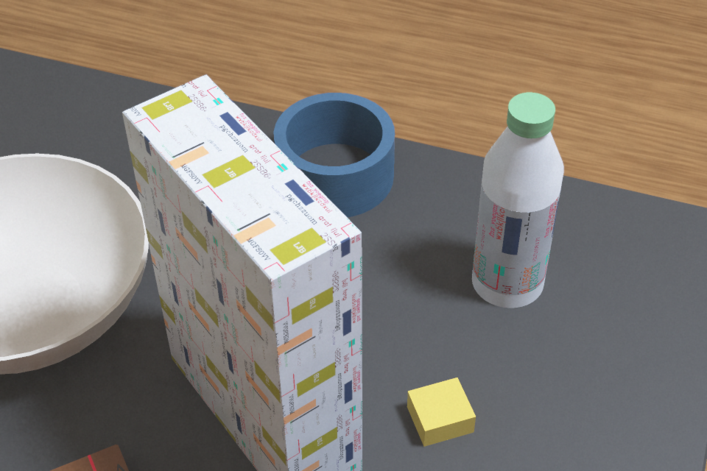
What's the length of the vector from the box at pixel (252, 280) to the block at pixel (440, 411)?
(a) 10.7 cm
(b) 5.0 cm
(c) 23.1 cm
(d) 2.3 cm
c
For this image, determine the depth of the block at pixel (440, 411).
(a) 78.7 cm
(b) 49.9 cm
(c) 124.3 cm
a
For this image, determine the depth of the box at pixel (252, 280).
(a) 92.8 cm
(b) 60.7 cm
b
Where along the depth axis is the bottle at pixel (518, 205), counting from the camera?
(a) 18.1 cm
(b) 79.0 cm
(c) 48.3 cm
(d) 29.5 cm
b
